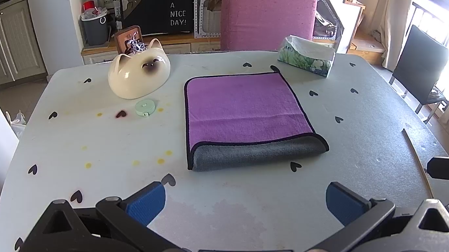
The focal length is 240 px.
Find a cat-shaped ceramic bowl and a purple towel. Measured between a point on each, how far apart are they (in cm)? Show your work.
Cat-shaped ceramic bowl: pixel (138, 74), depth: about 54.7 cm
Purple towel: pixel (246, 111), depth: about 58.5 cm
Gap in the image plane: about 27.9 cm
Depth gap = 58.5 - 54.7 = 3.8 cm
Total distance = sqrt(gap in the image plane^2 + depth gap^2) = sqrt(27.9^2 + 3.8^2) = 28.2 cm
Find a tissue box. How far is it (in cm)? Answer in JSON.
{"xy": [307, 56], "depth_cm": 71.1}
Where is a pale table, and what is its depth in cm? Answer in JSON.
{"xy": [246, 202], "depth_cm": 41.7}
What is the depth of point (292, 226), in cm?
39.2
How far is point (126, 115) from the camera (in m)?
0.537
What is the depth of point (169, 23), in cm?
181.9
